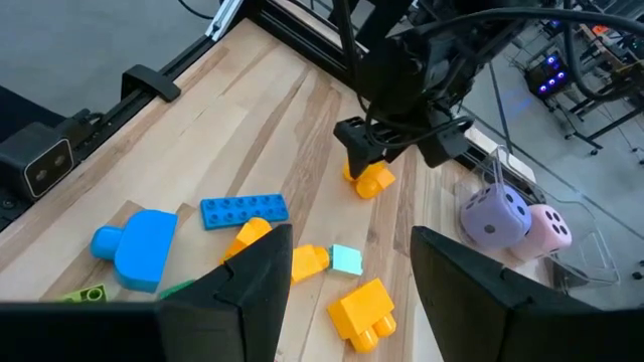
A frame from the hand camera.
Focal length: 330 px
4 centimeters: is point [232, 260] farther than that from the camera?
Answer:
Yes.
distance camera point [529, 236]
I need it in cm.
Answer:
Depth: 55.8 centimeters.
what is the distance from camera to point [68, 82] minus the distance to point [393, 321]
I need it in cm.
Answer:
Around 90.6 centimeters deeper.
